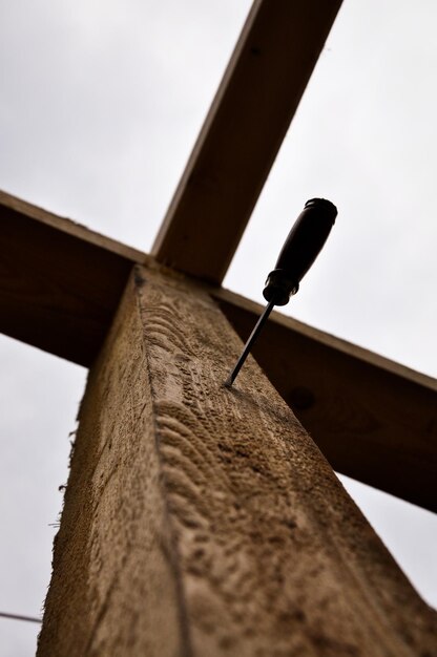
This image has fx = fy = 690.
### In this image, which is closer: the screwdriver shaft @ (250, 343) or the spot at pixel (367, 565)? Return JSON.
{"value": "spot at pixel (367, 565)"}

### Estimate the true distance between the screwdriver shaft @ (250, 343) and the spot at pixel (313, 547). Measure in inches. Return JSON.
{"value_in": 9.4}

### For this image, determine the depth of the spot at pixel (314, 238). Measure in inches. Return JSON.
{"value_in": 25.2}

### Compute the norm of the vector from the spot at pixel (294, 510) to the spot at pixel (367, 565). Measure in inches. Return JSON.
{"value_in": 2.2}

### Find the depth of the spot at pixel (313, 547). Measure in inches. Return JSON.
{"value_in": 17.3}

